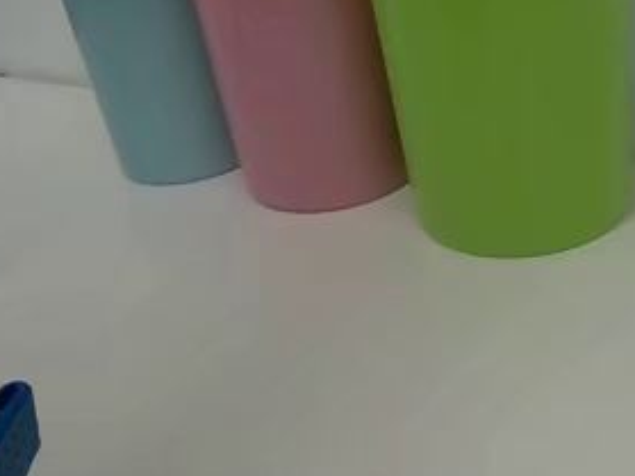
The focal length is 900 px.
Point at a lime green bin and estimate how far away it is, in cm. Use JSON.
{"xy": [499, 26], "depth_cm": 48.0}
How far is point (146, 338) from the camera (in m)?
0.559
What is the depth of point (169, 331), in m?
0.561
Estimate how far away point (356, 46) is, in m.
0.594
